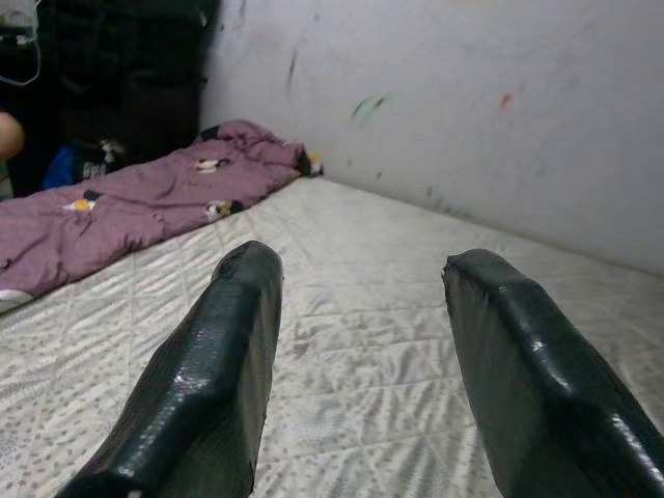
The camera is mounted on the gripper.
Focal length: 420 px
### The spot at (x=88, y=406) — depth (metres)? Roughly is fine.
0.55m

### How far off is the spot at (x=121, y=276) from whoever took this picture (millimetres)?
816mm

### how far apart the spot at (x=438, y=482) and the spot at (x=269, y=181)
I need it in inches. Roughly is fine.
39in

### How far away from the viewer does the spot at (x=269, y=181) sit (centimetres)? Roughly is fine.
131cm

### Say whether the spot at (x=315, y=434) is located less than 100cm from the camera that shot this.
yep

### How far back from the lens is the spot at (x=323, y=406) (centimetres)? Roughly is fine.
60cm

